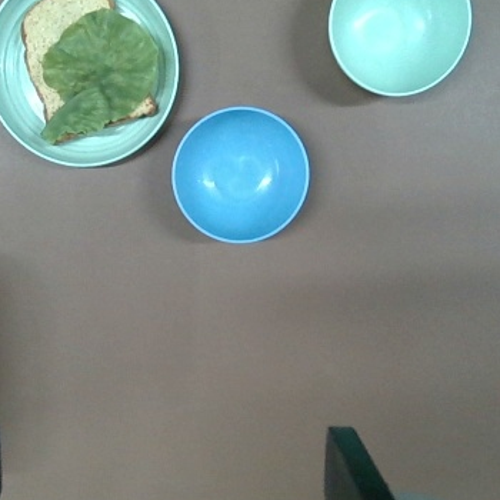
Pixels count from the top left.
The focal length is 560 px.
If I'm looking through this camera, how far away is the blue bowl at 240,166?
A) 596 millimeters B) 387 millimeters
A) 596 millimeters

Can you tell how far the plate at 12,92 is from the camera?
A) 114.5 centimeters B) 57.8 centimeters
B) 57.8 centimeters

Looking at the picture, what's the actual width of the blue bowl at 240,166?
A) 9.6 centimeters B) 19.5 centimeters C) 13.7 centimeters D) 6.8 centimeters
C) 13.7 centimeters

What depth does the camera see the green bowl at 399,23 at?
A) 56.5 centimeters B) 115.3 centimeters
A) 56.5 centimeters

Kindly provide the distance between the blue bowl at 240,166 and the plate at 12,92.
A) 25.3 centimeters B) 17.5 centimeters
A) 25.3 centimeters

